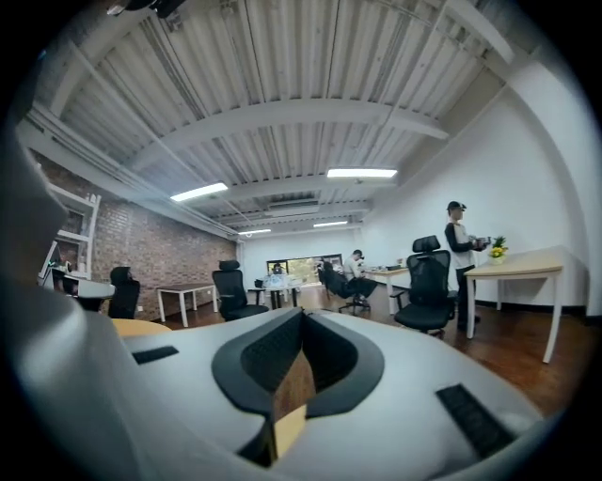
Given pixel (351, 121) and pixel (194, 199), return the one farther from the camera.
pixel (194, 199)
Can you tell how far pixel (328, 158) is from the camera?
7.6 feet
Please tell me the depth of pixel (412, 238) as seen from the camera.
8.5 feet
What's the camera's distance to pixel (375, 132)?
5.6 feet
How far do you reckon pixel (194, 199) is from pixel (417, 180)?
15.5 feet
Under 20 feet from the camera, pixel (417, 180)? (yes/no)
yes
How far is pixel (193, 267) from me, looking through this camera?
10.1 feet
